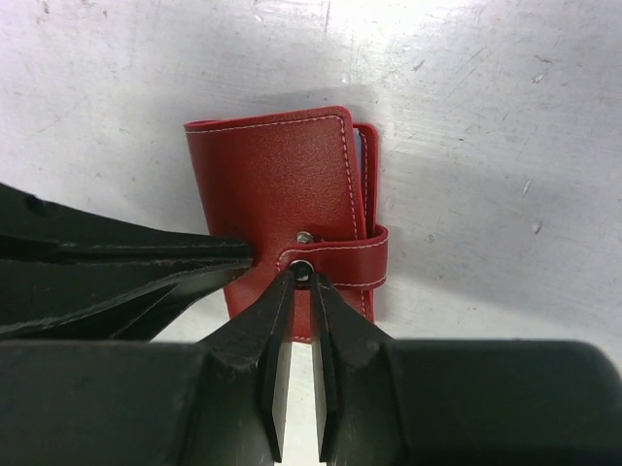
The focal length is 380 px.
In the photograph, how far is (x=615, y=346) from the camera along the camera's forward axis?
5.69 inches

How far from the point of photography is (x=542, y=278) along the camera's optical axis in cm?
14.3

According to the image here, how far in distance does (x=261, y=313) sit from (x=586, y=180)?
0.113m

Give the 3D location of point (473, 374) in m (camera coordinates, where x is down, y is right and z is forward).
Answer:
(0.012, 0.014, 0.032)

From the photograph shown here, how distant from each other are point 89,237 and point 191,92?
0.258ft

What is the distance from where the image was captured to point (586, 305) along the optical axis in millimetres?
142

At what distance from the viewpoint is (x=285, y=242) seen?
16.0cm

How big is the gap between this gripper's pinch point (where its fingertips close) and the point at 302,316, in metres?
0.029

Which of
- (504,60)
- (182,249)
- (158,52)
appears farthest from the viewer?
(158,52)

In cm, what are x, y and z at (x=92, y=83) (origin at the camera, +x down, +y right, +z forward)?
(-7.0, -10.2, 17.8)

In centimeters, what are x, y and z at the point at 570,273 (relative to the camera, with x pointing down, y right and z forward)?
(1.5, 9.6, 13.9)

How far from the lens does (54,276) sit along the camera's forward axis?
10.2 centimetres

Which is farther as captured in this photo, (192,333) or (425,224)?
(192,333)

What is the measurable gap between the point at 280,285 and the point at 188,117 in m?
0.091

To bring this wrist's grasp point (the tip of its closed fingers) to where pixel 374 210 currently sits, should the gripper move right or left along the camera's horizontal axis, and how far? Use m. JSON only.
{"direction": "right", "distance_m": 0.028}

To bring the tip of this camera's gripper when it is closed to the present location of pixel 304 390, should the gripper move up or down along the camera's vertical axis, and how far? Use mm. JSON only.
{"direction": "down", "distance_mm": 73}

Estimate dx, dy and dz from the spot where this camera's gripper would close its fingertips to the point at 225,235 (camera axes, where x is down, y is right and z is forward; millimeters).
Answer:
(-17, -34, 22)

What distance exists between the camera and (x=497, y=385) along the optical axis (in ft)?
0.103

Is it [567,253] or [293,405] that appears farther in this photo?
[293,405]

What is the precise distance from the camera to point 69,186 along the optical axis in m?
0.215

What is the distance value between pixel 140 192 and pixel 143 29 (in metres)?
0.078

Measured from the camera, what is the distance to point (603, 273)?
0.135m

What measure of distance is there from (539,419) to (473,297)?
137 mm

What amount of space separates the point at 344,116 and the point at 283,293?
6.4cm

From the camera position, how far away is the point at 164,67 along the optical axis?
0.531ft

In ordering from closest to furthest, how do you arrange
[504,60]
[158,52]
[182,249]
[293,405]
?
[504,60] < [182,249] < [158,52] < [293,405]
